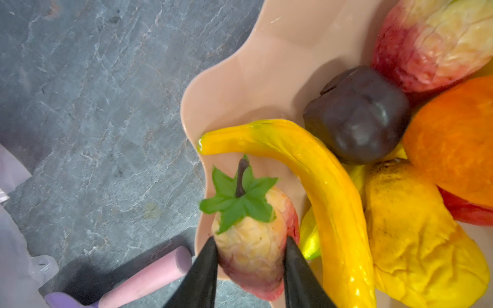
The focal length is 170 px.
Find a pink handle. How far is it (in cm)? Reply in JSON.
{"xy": [172, 266], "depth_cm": 17.0}
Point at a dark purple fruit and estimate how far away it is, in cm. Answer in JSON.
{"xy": [358, 118], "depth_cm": 10.3}
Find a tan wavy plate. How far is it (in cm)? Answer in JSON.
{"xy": [310, 39], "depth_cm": 12.2}
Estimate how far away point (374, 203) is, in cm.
11.2
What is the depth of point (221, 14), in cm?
15.8
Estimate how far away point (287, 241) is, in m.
0.087
